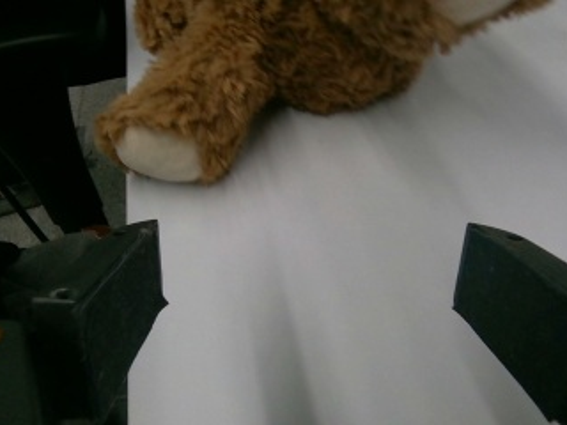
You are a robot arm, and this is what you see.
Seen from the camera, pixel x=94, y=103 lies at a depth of 1449 mm.
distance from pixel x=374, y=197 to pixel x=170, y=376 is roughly 131 mm
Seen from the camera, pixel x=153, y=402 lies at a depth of 158 mm.
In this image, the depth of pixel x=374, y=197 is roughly 204 mm.
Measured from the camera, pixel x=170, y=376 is 163 mm away.
